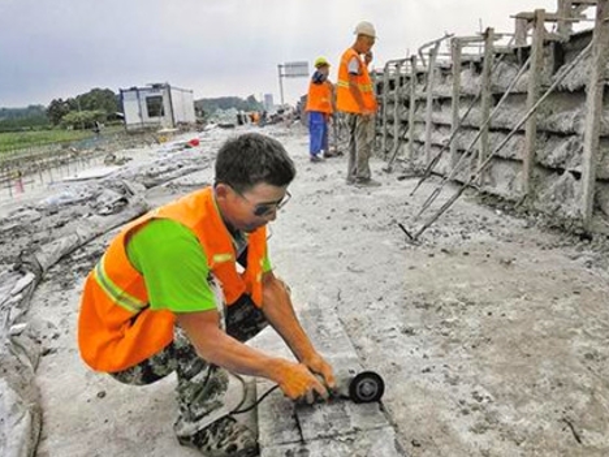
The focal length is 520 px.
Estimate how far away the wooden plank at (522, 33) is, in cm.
634.4
